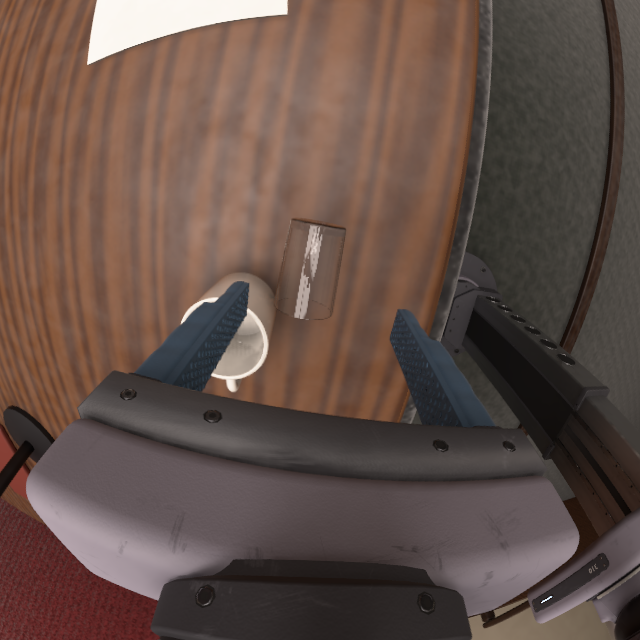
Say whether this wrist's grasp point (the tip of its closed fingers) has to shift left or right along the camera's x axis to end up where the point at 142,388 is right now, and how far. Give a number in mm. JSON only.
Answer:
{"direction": "left", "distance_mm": 48}

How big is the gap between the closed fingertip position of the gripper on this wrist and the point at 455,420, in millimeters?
124

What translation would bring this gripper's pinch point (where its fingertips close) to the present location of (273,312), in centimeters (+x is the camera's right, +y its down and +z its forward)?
(-5.3, -0.3, 13.3)

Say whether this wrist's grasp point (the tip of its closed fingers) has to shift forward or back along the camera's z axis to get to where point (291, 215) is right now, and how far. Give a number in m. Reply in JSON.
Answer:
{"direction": "forward", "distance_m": 0.123}

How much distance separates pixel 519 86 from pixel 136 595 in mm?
2809

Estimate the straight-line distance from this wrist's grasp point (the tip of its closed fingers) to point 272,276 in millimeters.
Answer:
169

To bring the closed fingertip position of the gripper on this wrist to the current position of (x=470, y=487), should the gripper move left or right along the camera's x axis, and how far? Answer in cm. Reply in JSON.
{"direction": "right", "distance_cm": 3.4}

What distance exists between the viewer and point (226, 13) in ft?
0.72

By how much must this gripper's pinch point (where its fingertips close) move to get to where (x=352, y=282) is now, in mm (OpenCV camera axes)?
(38, -39, 157)

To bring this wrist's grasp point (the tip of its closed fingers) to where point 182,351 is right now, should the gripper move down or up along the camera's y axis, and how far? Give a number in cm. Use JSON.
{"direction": "down", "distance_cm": 1.8}

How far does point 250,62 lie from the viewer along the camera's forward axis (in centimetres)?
25.4

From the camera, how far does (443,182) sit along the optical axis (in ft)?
1.03

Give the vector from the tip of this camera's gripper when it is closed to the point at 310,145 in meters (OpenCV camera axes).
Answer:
(-0.011, -0.183, 0.090)

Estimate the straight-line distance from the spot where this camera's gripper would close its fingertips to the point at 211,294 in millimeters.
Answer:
129

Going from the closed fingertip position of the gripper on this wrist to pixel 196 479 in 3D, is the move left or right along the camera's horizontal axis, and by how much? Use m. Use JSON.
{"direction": "left", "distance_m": 0.025}

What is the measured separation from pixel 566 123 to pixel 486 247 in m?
0.75

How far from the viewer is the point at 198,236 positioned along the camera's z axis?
338mm

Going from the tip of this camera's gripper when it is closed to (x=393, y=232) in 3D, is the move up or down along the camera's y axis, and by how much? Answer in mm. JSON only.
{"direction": "up", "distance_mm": 95}

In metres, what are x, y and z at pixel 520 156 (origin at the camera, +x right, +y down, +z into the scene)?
(0.816, -0.665, 0.952)

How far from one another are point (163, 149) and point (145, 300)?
0.20 metres
